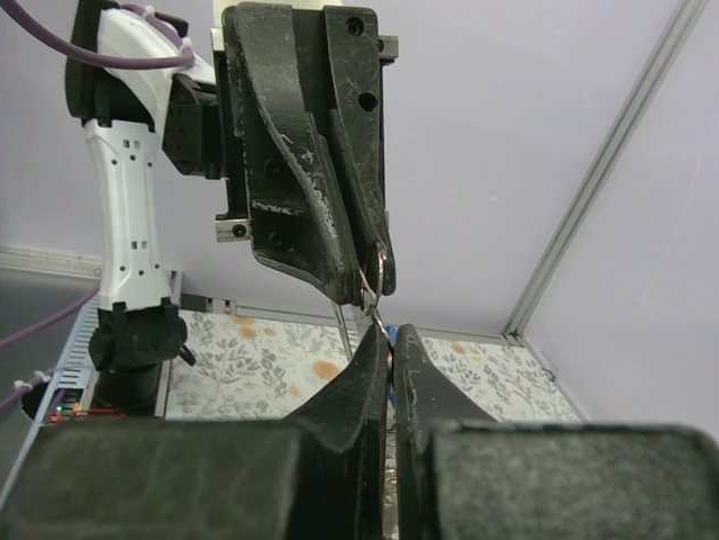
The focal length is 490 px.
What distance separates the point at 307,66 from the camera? 18.9cm.
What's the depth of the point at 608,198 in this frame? 91.7cm.
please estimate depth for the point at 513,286 106.0cm.
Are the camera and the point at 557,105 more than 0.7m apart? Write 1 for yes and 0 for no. 1
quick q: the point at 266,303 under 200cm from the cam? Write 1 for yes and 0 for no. 1
